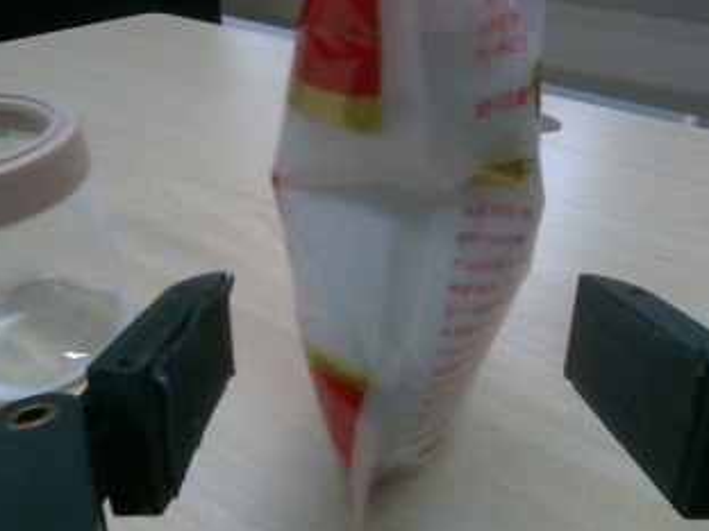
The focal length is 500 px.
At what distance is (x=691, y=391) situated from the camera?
6.8 centimetres

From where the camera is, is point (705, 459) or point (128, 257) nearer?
point (705, 459)

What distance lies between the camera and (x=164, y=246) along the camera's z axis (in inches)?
10.54

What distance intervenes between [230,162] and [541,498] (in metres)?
0.279

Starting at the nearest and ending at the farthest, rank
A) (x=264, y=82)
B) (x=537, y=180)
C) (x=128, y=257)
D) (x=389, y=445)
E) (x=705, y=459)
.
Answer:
(x=705, y=459) → (x=537, y=180) → (x=389, y=445) → (x=128, y=257) → (x=264, y=82)

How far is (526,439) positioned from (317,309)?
10.9 centimetres

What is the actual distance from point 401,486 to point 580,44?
4.723 feet

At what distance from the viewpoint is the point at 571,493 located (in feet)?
0.551

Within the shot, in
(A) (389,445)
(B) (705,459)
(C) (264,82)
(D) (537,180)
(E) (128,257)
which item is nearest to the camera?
(B) (705,459)

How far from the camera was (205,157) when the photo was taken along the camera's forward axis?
13.79 inches

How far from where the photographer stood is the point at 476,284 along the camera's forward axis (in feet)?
0.354

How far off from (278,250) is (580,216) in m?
0.191

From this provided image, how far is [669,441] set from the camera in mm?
72

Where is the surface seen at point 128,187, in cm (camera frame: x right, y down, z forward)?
(-14.4, -5.0, 31.4)

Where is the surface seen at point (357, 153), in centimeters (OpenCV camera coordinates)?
(0.1, -2.0, 8.9)

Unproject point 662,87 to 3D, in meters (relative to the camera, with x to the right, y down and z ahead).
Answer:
(0.813, -0.472, 1.298)

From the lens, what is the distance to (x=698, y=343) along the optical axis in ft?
0.230

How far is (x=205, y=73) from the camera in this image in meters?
0.487

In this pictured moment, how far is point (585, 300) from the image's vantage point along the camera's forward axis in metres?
0.093

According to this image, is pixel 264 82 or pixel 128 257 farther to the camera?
pixel 264 82

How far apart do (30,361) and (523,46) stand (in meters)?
0.207

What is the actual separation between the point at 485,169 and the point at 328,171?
0.030 m

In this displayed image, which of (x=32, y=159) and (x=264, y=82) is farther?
(x=264, y=82)
